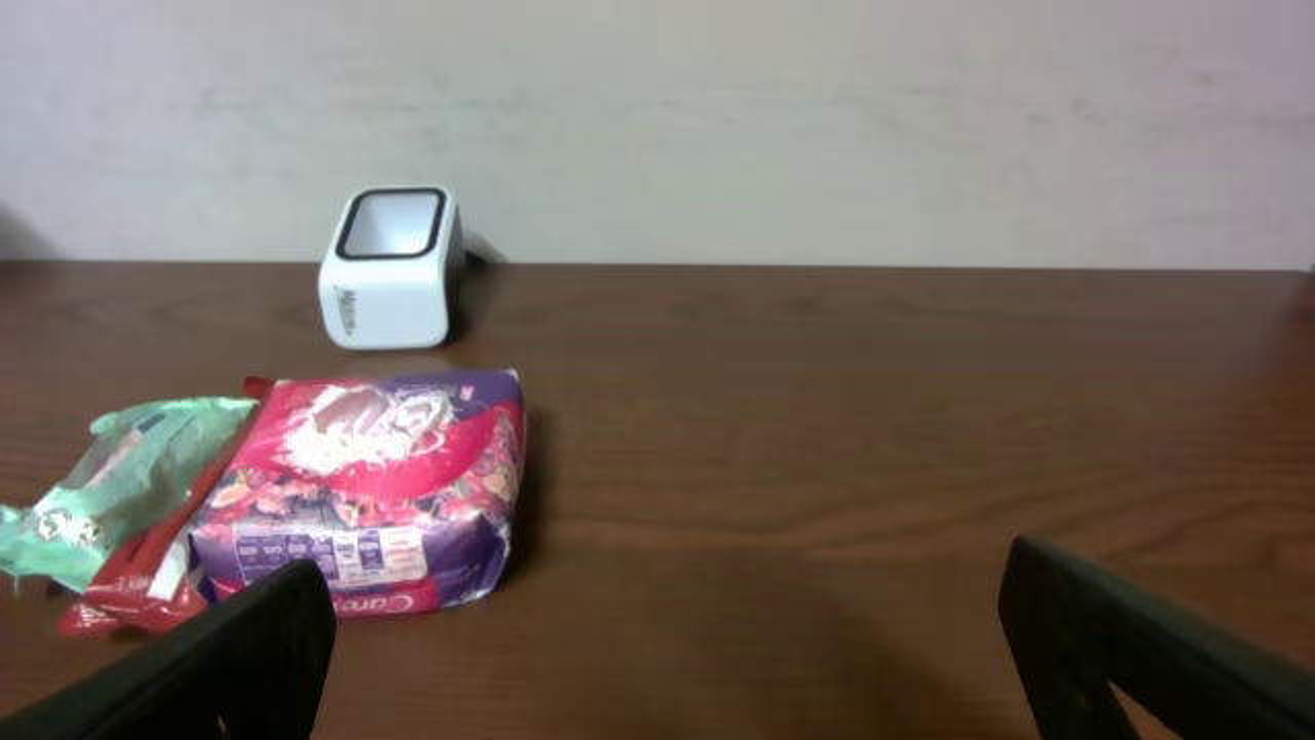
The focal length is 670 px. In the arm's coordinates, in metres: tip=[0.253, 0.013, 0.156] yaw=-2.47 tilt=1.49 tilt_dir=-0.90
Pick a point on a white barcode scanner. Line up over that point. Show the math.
White barcode scanner: pixel (391, 268)
Where the gripper would land: below the image
Error right in the image ~ -0.184 m
Error up in the image ~ 0.368 m
Image right, in the arm's axes = (cos(yaw), sin(yaw)) = (cos(-2.47), sin(-2.47)) = (-0.783, -0.622)
Image up, in the arm's axes = (-sin(yaw), cos(yaw)) = (0.622, -0.783)
Move = error right * image right + error up * image up = -0.184 * (-0.783, -0.622) + 0.368 * (0.622, -0.783) = (0.373, -0.174) m
Goal = tip + move = (0.253, 0.013) + (0.373, -0.174) = (0.626, -0.161) m
Distance to move = sqrt(0.373**2 + (-0.174)**2) = 0.412 m
Already lined up (within 0.02 m)? 0.412 >= 0.02, so no
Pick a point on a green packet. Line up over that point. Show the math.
Green packet: pixel (114, 484)
Where the gripper would land: below the image
Error right in the image ~ -0.249 m
Error up in the image ~ 0.170 m
Image right, in the arm's axes = (cos(yaw), sin(yaw)) = (cos(-2.47), sin(-2.47)) = (-0.783, -0.622)
Image up, in the arm's axes = (-sin(yaw), cos(yaw)) = (0.622, -0.783)
Move = error right * image right + error up * image up = -0.249 * (-0.783, -0.622) + 0.170 * (0.622, -0.783) = (0.301, 0.022) m
Goal = tip + move = (0.253, 0.013) + (0.301, 0.022) = (0.554, 0.035) m
Distance to move = sqrt(0.301**2 + 0.022**2) = 0.302 m
Already lined up (within 0.02 m)? 0.302 >= 0.02, so no
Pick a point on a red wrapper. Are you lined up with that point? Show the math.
Red wrapper: pixel (157, 556)
Where the gripper would land: below the image
Error right in the image ~ -0.212 m
Error up in the image ~ 0.137 m
Image right, in the arm's axes = (cos(yaw), sin(yaw)) = (cos(-2.47), sin(-2.47)) = (-0.783, -0.622)
Image up, in the arm's axes = (-sin(yaw), cos(yaw)) = (0.622, -0.783)
Move = error right * image right + error up * image up = -0.212 * (-0.783, -0.622) + 0.137 * (0.622, -0.783) = (0.251, 0.025) m
Goal = tip + move = (0.253, 0.013) + (0.251, 0.025) = (0.504, 0.038) m
Distance to move = sqrt(0.251**2 + 0.025**2) = 0.252 m
Lined up (within 0.02 m)? 0.252 >= 0.02, so no
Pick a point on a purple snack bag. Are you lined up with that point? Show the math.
Purple snack bag: pixel (381, 494)
Where the gripper would land: below the image
Error right in the image ~ -0.114 m
Error up in the image ~ 0.146 m
Image right, in the arm's axes = (cos(yaw), sin(yaw)) = (cos(-2.47), sin(-2.47)) = (-0.783, -0.622)
Image up, in the arm's axes = (-sin(yaw), cos(yaw)) = (0.622, -0.783)
Move = error right * image right + error up * image up = -0.114 * (-0.783, -0.622) + 0.146 * (0.622, -0.783) = (0.180, -0.043) m
Goal = tip + move = (0.253, 0.013) + (0.180, -0.043) = (0.433, -0.030) m
Distance to move = sqrt(0.180**2 + (-0.043)**2) = 0.185 m
Lined up (within 0.02 m)? 0.185 >= 0.02, so no
